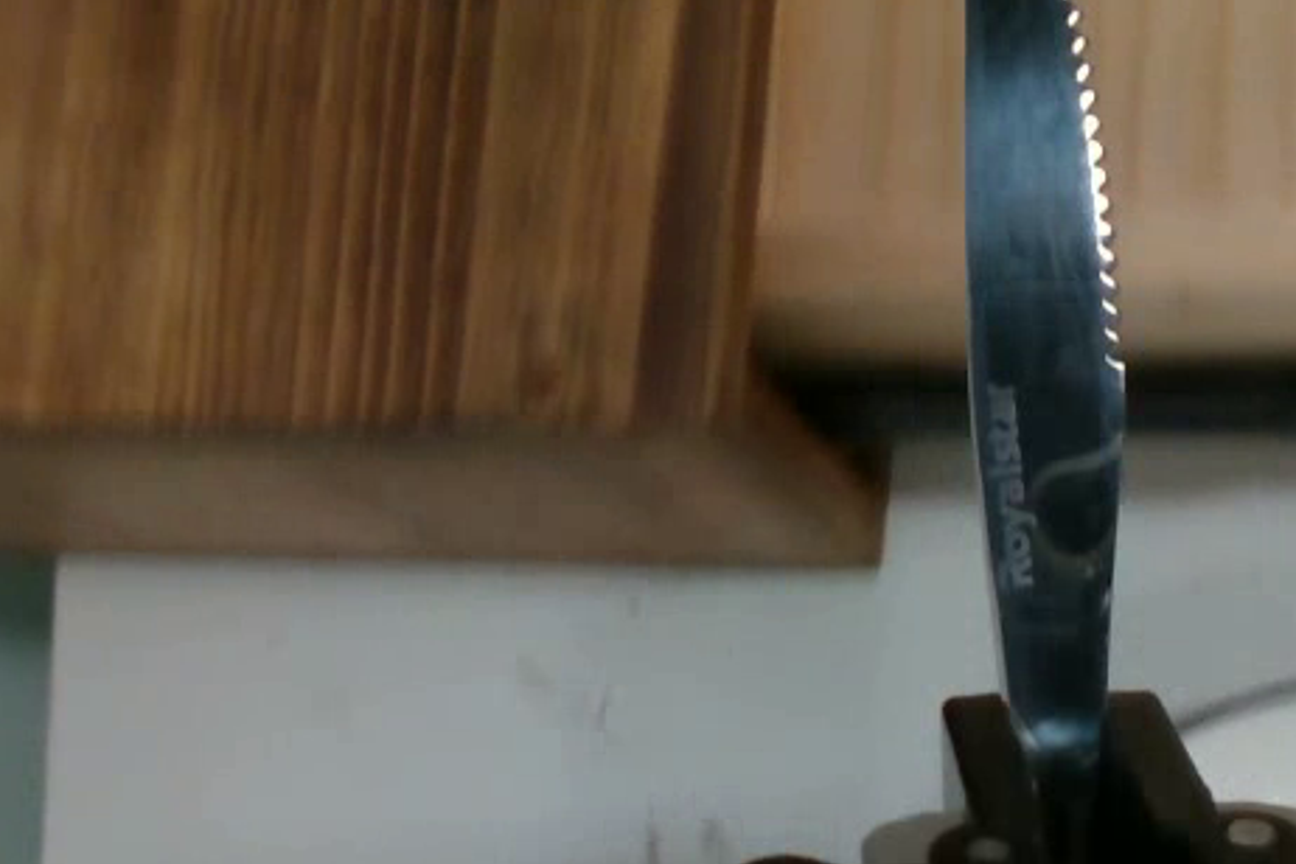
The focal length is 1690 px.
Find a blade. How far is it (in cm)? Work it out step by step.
Position in the image: (1039, 214)
Edge pixels: (972, 352), (1115, 344)
Size in the image = sqrt((1115 - 972)**2 + (352 - 344)**2) = 143 px
Physical size ~ 1.5 cm
Depth = focal length * physical size / size in the image = 1690 * 1.5 / 143 = 17.7 cm
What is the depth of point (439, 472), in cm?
34.6
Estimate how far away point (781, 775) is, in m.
0.43
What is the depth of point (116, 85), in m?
0.33
